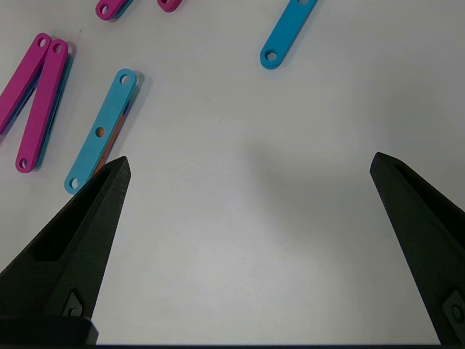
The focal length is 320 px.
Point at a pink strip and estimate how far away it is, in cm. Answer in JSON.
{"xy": [18, 85], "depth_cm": 30.0}
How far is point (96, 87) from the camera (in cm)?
29.2
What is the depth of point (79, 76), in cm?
29.8
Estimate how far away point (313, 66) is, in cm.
24.5
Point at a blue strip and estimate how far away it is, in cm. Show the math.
Pixel: (274, 42)
Edges: (275, 25), (296, 37)
Apparent span = sqrt((296 - 275)^2 + (37 - 25)^2) = 24 px
Actual span ≈ 1.9 cm
Depth = focal length * actual span / apparent span = 320 * 1.9 / 24 = 25.3 cm
